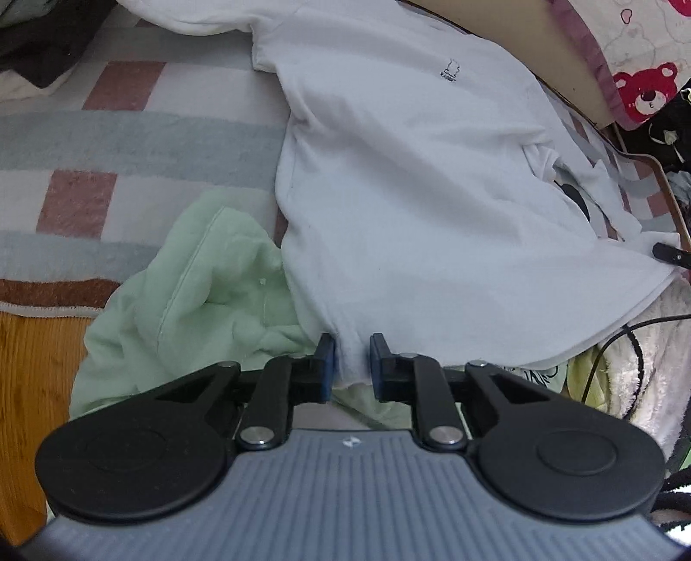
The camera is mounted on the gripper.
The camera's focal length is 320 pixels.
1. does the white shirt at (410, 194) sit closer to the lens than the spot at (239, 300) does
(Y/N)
N.
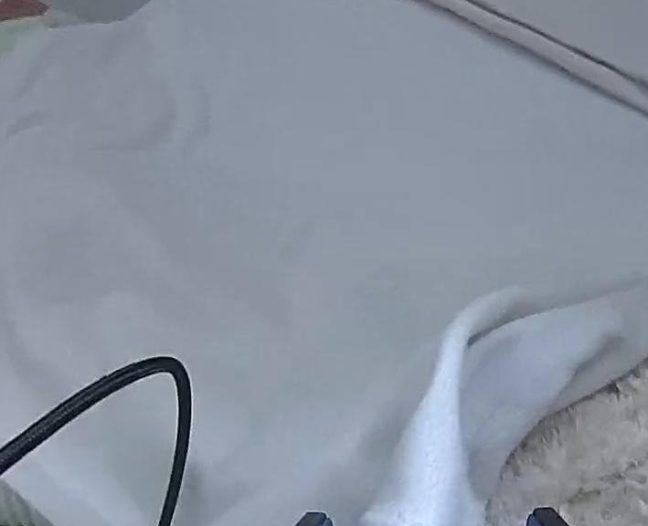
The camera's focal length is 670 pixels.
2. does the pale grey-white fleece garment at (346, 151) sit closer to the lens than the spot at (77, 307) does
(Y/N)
N.
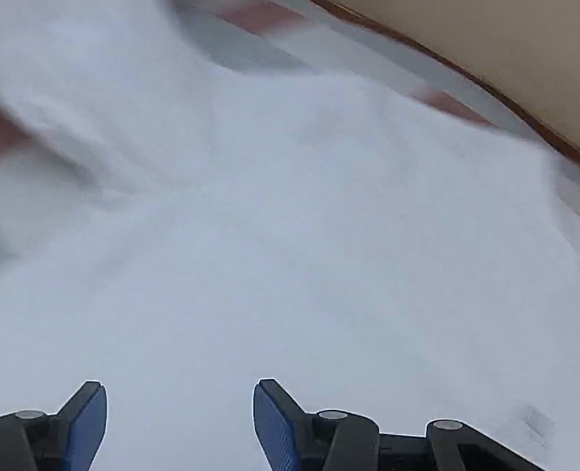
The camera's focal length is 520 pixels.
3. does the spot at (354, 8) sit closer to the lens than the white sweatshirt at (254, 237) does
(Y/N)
N.
